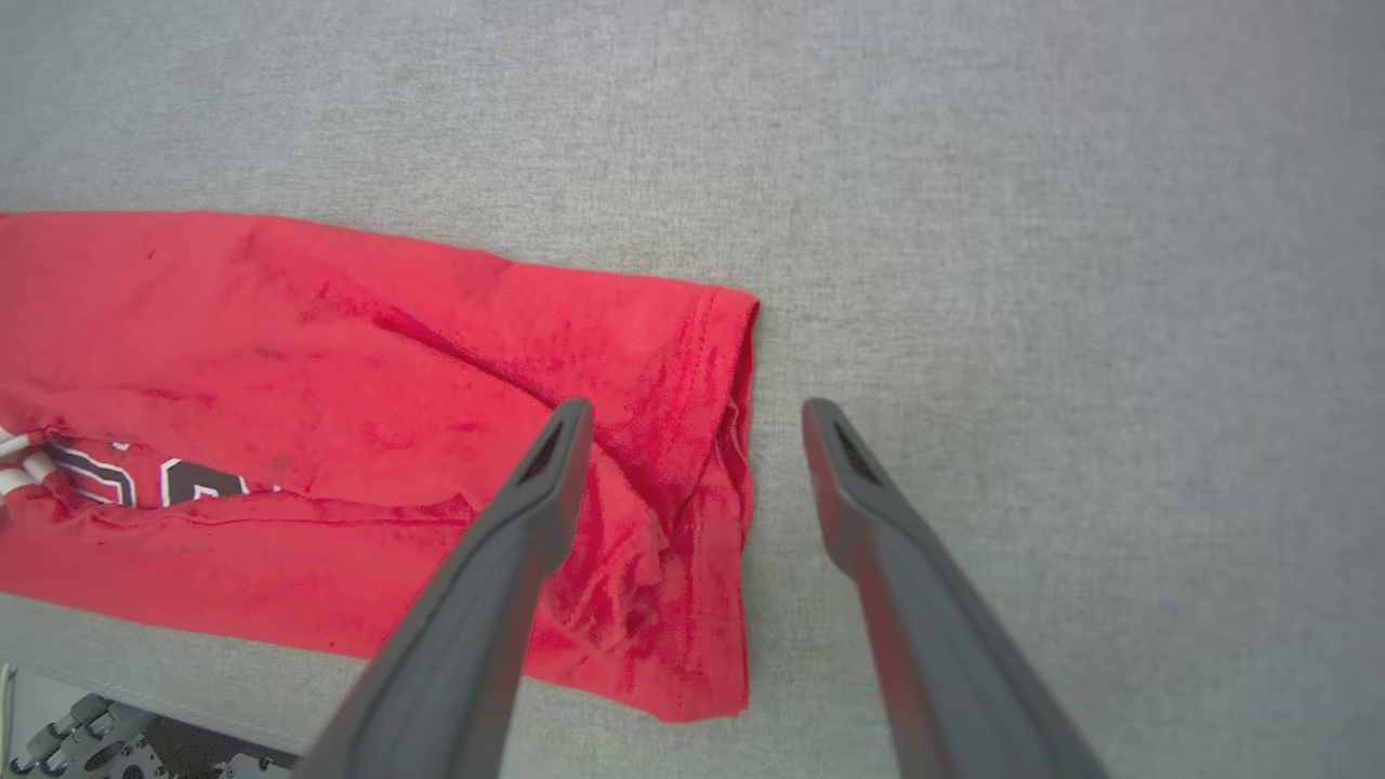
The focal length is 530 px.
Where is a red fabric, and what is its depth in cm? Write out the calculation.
Location: (333, 360)
Opposite edges: (342, 653), (408, 239)
Size in pixels = sqrt((408 - 342)**2 + (653 - 239)**2) = 419 px
Real size ~ 14.5 cm
Distance = focal length * real size / size in pixels = 530 * 14.5 / 419 = 18.3 cm
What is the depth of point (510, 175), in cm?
19.4
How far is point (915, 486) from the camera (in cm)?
16.1
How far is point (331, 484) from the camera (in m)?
0.18
